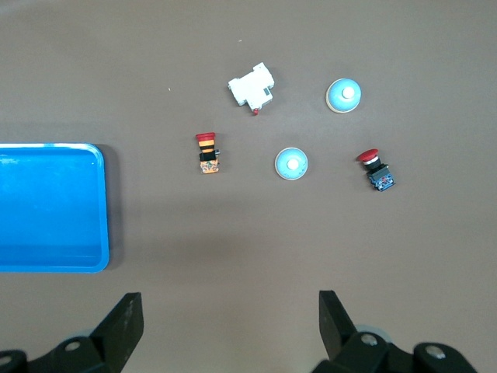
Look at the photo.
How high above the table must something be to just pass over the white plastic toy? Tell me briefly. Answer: Its top is 3.3 centimetres up.
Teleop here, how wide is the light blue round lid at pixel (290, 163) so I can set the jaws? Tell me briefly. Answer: I'd estimate 6.0 centimetres.
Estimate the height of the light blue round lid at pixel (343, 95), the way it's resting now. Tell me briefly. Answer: It stands 3.6 centimetres high.
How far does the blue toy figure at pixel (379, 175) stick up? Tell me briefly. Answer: It stands 3.0 centimetres high.
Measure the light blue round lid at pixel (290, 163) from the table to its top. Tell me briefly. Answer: It's 3.8 centimetres tall.
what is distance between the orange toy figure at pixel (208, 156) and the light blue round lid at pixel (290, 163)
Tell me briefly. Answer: Approximately 15.7 centimetres.
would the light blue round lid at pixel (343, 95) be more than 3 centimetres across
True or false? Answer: true
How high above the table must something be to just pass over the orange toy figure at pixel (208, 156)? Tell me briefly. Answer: It reaches 3.0 centimetres.
